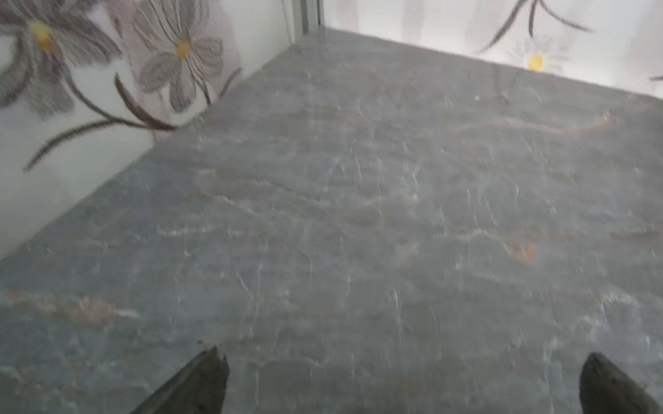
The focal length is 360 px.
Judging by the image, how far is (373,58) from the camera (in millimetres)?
403

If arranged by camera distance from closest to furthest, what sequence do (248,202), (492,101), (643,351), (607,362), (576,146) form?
(607,362) < (643,351) < (248,202) < (576,146) < (492,101)

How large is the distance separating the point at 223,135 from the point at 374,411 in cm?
22.7

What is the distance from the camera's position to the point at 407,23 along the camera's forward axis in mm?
453

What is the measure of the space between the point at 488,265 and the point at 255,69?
36.0 cm

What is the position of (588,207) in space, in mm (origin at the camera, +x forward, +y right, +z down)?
(234, 190, 2)

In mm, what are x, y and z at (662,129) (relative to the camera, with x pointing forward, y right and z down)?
(292, 328, -70)

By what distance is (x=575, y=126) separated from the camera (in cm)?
30.1

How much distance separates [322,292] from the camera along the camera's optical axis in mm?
209

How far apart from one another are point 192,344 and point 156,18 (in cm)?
26.0

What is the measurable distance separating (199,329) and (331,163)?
5.32 inches

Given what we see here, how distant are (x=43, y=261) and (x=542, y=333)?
277mm

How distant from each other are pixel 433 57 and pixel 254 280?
1.062ft

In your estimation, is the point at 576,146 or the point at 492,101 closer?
the point at 576,146

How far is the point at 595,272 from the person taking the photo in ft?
0.65

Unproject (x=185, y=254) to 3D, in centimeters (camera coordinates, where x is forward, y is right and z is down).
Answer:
(23.4, -8.1, 2.4)

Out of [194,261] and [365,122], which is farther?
[365,122]

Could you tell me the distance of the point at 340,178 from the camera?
0.27 meters

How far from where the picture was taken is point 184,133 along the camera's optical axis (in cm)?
31.5

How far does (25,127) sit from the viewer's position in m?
0.27

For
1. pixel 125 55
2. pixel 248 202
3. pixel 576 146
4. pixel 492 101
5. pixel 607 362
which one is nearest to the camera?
pixel 607 362

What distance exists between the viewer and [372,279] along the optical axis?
8.32 inches

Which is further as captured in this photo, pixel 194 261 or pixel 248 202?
pixel 248 202
